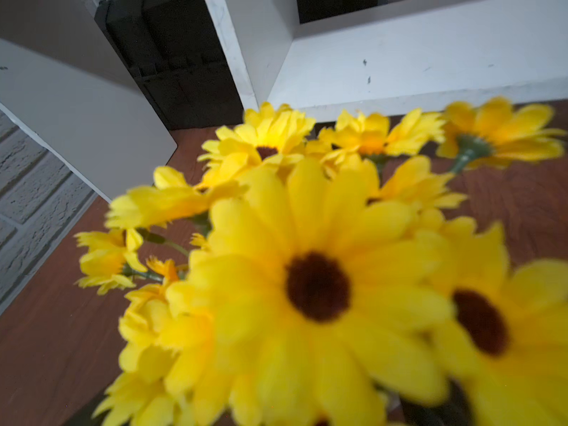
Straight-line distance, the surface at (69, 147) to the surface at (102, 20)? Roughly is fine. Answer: about 191 millimeters
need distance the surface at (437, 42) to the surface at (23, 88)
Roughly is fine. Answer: about 373 millimeters
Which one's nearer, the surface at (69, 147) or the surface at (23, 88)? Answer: the surface at (23, 88)
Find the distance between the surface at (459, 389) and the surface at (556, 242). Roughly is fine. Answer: about 232 millimeters
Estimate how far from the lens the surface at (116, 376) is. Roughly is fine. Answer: about 217 millimeters
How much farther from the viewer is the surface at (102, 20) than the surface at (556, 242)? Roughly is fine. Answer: about 148 millimeters
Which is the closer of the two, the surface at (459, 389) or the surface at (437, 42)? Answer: the surface at (459, 389)
